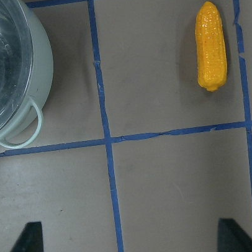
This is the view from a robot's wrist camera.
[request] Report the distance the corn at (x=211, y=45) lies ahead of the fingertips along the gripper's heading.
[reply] Approx. 29.6 cm.
